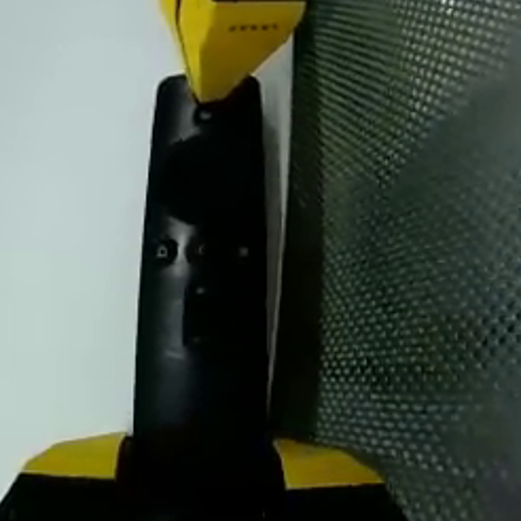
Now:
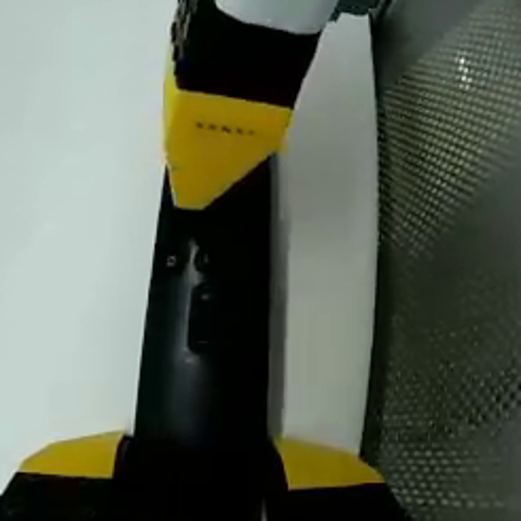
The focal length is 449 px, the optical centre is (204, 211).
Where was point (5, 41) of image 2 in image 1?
out of view
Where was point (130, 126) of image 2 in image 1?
[54, 95]
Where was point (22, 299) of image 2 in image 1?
out of view
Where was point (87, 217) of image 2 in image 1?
[16, 196]
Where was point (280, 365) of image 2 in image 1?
hidden
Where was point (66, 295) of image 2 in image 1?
[1, 278]
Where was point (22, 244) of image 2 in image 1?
out of view
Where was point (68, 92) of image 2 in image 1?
out of view
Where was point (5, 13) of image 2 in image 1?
out of view
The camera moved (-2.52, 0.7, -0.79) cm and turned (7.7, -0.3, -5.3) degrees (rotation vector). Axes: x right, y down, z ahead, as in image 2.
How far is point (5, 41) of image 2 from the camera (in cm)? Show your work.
Same point in image 1: out of view, so can't triangulate
Estimated depth ≈ 21.7 cm
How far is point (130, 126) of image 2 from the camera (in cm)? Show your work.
Same point in image 1: (54, 95)
Lens distortion: too large to triangulate
Estimated depth ≈ 18.4 cm
